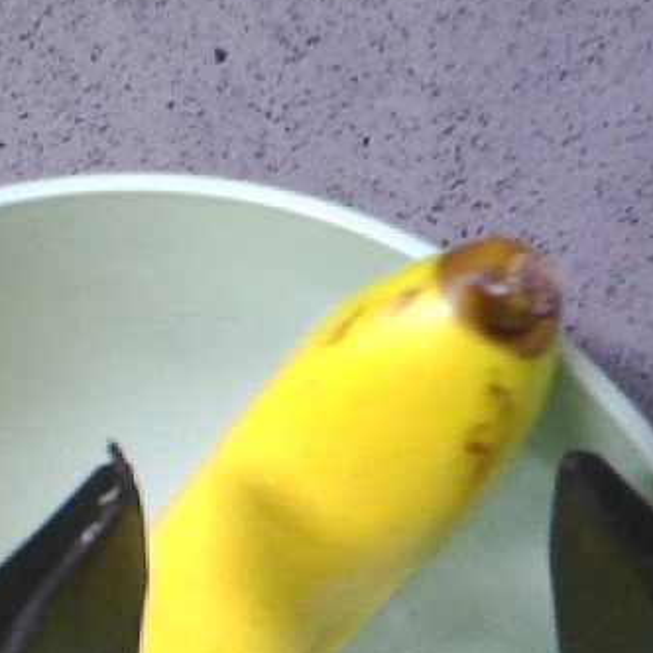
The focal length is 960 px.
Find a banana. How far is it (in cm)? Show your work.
Pixel: (337, 482)
Opposite edges: (233, 426), (409, 574)
Size in pixels = sqrt((409 - 233)^2 + (574 - 426)^2) = 230 px
True size ≈ 3.6 cm
Depth = focal length * true size / size in pixels = 960 * 3.6 / 230 = 15.0 cm
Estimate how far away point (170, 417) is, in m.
0.20
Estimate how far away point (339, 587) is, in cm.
14.8
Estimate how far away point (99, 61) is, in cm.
29.7
